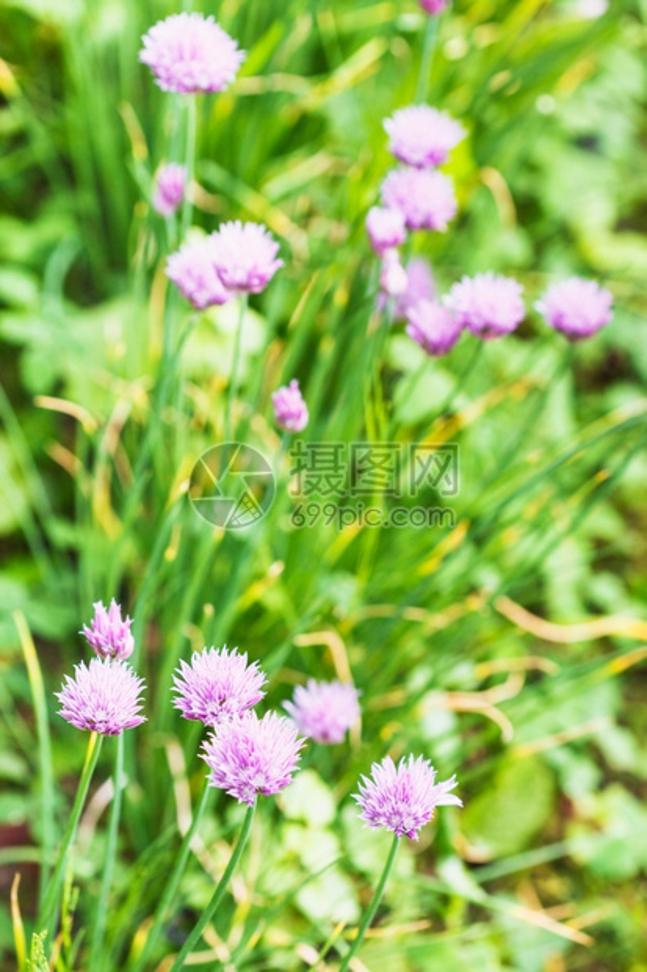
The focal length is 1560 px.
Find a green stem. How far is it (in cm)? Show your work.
Location: (43, 747)
Edge pixels: (21, 612), (39, 903)
Size in the image = √((39 − 21)² + (903 − 612)²) = 292 px
Actual size ≈ 9.5 cm
Depth = focal length × actual size ÷ size in the image = 1560 × 9.5 ÷ 292 = 50.8 cm
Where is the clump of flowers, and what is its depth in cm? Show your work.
Location: (190, 54)
Edge pixels: (143, 43), (240, 65)
Size in the image = √((240 − 143)² + (65 − 43)²) = 99 px
Actual size ≈ 3.2 cm
Depth = focal length × actual size ÷ size in the image = 1560 × 3.2 ÷ 99 = 50.4 cm
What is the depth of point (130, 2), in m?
0.724
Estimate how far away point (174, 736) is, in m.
0.594
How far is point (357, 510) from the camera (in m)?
0.619
